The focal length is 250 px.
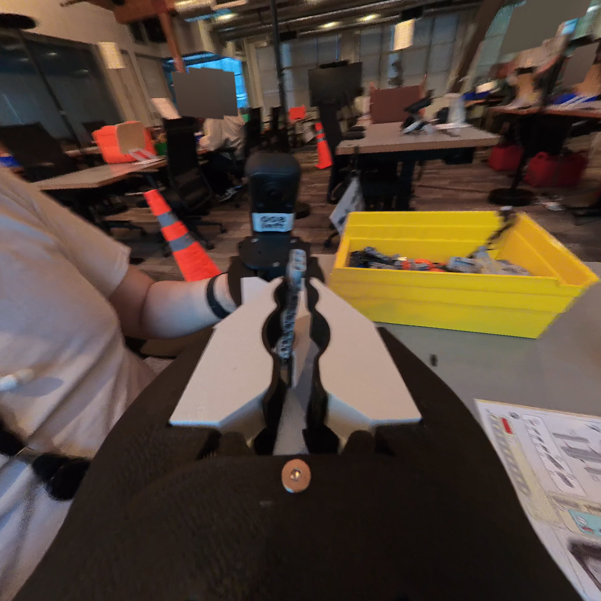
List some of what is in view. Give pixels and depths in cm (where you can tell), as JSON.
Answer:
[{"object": "beam", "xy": [291, 309]}, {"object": "orange cone", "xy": [185, 240], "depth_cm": 129.8}]

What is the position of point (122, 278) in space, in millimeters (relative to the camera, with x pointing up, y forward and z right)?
(33, 380, -268)

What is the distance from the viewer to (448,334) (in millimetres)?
358

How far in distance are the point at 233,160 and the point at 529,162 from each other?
3524 mm

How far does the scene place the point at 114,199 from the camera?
3752mm

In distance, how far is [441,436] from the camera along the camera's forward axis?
0.198ft

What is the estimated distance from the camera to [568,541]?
177mm

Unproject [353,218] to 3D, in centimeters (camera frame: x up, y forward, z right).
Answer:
(16.1, 49.5, 10.5)

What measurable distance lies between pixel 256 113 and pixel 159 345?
333.1 centimetres

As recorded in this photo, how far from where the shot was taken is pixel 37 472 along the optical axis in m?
0.212

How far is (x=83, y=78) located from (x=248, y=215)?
456.9 cm

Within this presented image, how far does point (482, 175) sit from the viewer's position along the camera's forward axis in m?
3.417

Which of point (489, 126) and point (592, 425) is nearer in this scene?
point (592, 425)

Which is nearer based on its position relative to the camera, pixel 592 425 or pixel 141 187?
pixel 592 425

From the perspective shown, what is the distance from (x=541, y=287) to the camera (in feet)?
0.934

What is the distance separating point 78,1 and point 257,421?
7.574 m

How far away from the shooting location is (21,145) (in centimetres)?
209.7

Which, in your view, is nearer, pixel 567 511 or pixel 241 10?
pixel 567 511
